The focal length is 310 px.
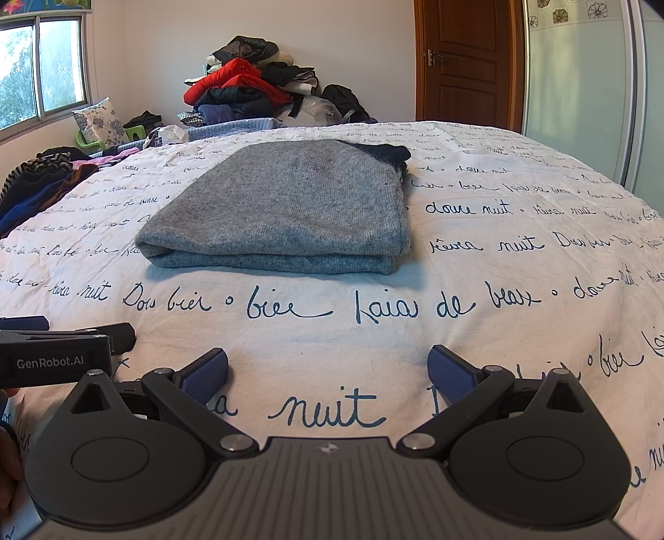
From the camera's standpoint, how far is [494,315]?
6.10 inches

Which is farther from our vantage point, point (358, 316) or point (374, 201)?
point (374, 201)

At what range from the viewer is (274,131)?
70.6 cm

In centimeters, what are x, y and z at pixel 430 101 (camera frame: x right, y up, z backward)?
(82.5, 142.5, -211.2)

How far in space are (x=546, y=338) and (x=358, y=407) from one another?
10.6 cm

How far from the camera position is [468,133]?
0.604 m

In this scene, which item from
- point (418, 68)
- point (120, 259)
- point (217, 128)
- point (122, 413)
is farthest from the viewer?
point (418, 68)

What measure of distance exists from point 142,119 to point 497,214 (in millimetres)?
3011

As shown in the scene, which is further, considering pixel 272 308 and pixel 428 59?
pixel 428 59

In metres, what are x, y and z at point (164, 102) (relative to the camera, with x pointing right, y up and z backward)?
(-1.512, 1.619, -2.240)

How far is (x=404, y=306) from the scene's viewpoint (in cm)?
17.1

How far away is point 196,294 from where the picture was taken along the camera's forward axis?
190mm

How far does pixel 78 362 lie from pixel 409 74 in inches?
105.18

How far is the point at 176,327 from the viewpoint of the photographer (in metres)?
0.169

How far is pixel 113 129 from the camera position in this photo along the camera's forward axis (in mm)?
1793

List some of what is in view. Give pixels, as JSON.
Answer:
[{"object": "grey sweater", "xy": [286, 208]}, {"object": "dark garment", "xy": [386, 154]}]

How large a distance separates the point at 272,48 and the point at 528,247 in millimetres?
2290

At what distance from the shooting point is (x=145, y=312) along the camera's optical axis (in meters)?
0.181
